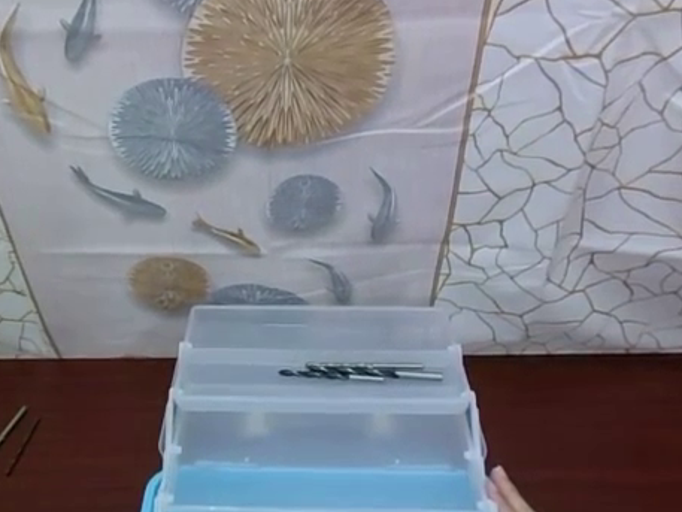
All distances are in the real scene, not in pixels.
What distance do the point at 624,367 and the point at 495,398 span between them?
0.147m

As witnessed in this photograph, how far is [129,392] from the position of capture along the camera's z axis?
758 mm

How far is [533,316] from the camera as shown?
71.5 cm

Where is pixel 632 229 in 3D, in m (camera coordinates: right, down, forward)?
(0.248, -0.026, 0.649)

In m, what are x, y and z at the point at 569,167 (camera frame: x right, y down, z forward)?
(0.177, -0.078, 0.588)

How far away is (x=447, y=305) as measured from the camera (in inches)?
28.36

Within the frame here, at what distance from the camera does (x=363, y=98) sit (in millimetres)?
544

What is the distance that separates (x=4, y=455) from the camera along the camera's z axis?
651 millimetres

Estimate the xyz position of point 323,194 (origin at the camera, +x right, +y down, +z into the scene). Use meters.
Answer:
(-0.015, -0.057, 0.605)

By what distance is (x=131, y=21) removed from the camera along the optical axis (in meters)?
0.485

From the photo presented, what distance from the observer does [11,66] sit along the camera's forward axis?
500 millimetres

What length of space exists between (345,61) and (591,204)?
0.261 m

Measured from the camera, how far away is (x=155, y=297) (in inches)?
26.98

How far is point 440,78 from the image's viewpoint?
1.761 feet
